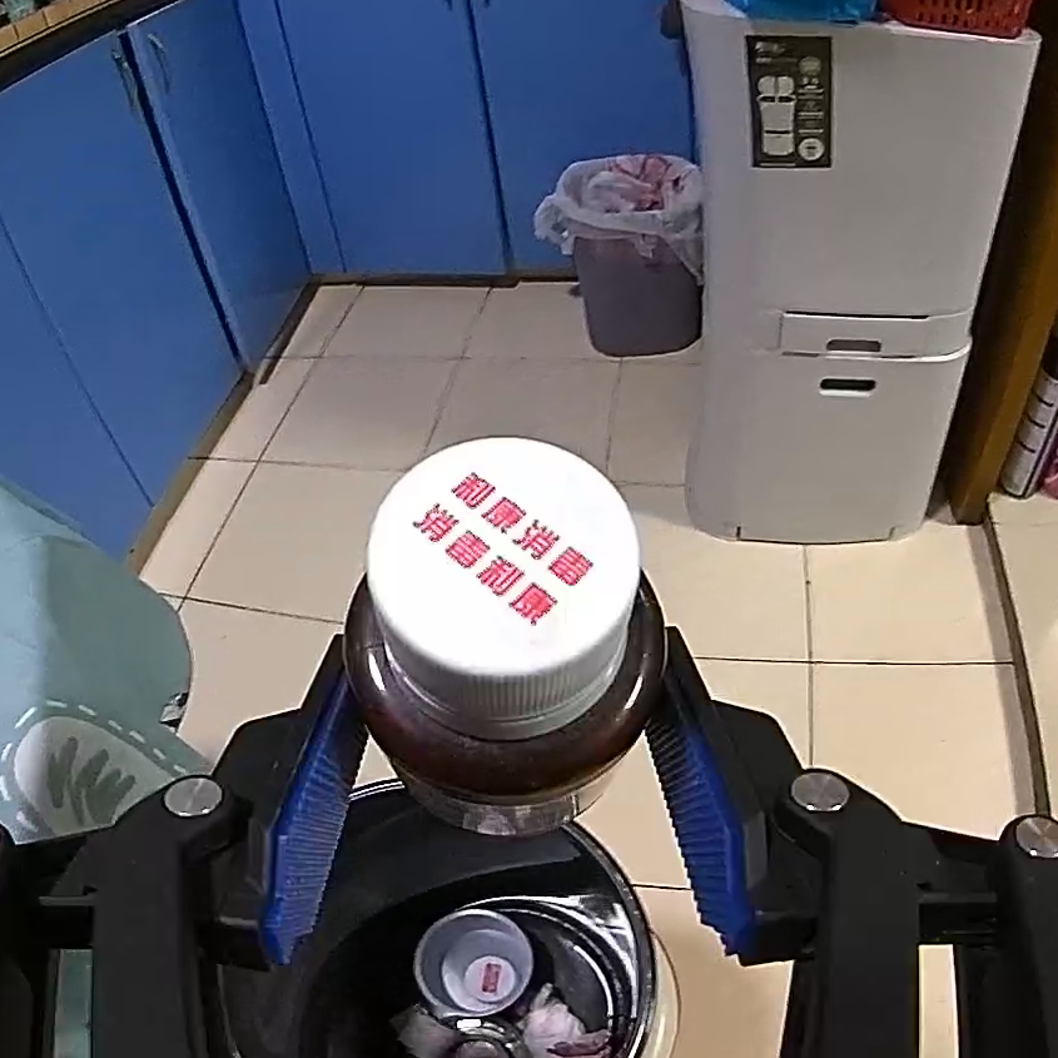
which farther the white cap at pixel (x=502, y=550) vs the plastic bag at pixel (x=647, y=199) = plastic bag
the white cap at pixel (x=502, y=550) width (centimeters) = 2.8
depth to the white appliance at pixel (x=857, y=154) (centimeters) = 63.9
